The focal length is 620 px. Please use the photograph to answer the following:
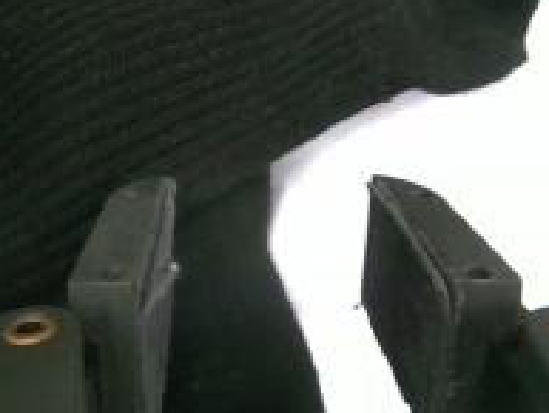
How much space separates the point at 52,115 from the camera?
87mm

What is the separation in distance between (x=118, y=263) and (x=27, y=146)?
2.8 cm

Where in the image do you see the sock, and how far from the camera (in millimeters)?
(78, 89), 88 millimeters

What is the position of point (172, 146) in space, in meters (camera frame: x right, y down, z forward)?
(-0.015, -0.009, 0.089)

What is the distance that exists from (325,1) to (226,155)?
32 mm

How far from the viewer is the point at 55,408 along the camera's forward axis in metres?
0.055

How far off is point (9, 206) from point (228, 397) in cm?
4.0

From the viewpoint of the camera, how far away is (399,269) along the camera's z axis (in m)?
0.086

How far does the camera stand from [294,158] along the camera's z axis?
0.416 feet

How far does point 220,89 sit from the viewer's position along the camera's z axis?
9.3cm

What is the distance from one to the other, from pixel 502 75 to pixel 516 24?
13 mm

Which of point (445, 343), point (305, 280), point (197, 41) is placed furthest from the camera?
point (305, 280)

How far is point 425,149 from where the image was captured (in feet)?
0.434

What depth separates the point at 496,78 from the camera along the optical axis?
0.457 feet

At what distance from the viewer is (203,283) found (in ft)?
0.290

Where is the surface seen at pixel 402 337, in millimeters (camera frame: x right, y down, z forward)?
(17, 17, 84)

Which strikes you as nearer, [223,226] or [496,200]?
[223,226]
